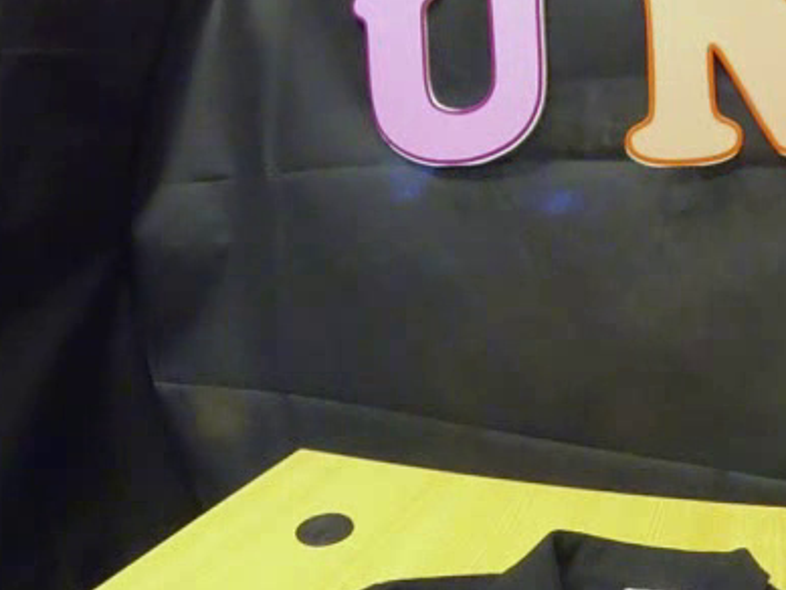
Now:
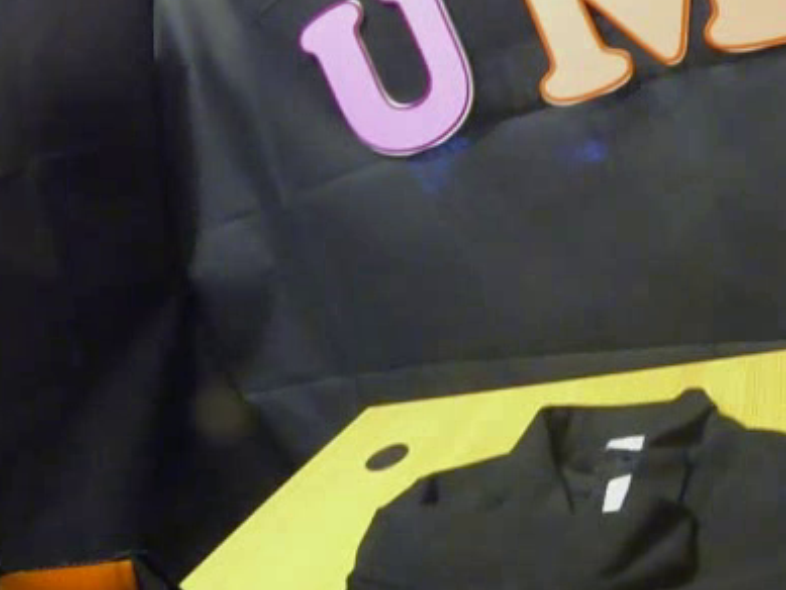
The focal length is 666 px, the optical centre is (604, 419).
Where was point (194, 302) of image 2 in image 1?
[129, 264]
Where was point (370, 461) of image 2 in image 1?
[304, 528]
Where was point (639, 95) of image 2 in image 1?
[733, 178]
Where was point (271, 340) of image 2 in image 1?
[202, 329]
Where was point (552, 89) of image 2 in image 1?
[639, 143]
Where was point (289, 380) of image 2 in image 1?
[208, 380]
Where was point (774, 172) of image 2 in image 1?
out of view
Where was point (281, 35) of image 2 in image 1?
out of view
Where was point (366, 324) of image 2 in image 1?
[315, 345]
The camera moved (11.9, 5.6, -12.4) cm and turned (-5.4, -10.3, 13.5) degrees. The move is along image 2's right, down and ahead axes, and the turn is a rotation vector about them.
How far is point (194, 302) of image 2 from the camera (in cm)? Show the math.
Same point in image 1: (129, 264)
Lens distortion: too large to triangulate
Estimated depth: about 106.5 cm
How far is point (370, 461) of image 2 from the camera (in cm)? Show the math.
Same point in image 1: (304, 528)
Lens distortion: too large to triangulate
Estimated depth: about 71.1 cm
